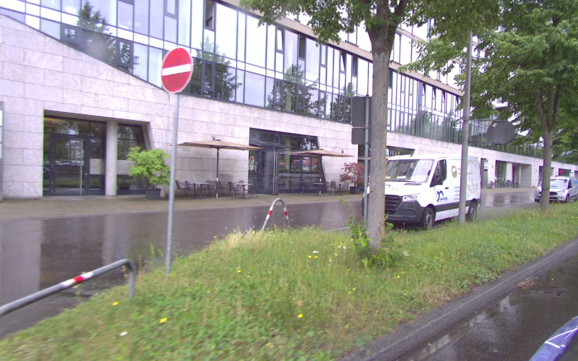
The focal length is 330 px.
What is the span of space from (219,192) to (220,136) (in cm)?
289

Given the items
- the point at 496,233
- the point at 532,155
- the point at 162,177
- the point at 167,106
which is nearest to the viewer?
the point at 496,233

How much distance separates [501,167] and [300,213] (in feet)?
146

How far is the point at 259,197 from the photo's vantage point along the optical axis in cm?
1693

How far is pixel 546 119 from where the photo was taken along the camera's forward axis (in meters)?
11.3

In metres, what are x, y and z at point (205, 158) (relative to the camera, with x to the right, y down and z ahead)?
(-4.32, -1.08, 17.26)

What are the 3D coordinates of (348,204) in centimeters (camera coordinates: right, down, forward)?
(93, 35, 518)

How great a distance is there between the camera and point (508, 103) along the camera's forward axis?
12.8 metres

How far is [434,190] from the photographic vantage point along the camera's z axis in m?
9.71

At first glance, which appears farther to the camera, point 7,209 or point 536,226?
point 7,209

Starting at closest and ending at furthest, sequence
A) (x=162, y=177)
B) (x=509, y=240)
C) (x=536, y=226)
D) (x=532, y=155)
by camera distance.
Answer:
(x=509, y=240)
(x=536, y=226)
(x=162, y=177)
(x=532, y=155)

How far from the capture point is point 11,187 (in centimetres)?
1233

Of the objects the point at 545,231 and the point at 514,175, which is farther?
the point at 514,175

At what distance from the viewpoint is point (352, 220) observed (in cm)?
520

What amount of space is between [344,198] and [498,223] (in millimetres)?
6202

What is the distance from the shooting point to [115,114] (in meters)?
14.5

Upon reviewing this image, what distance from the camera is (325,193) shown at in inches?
829

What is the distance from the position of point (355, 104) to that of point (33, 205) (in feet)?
37.0

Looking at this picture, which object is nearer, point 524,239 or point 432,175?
point 524,239

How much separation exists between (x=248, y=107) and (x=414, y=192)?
1196 centimetres

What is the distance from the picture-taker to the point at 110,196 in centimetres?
1515

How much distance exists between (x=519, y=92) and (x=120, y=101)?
53.1ft

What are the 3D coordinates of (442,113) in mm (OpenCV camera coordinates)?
(15750, -6562, 34101)
